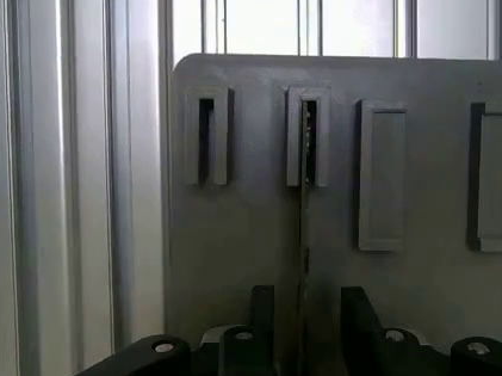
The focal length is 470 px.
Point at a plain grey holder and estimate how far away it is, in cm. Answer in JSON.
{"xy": [198, 94], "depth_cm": 16.4}
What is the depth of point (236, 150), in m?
0.19
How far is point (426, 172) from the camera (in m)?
0.19
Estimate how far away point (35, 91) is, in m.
0.19
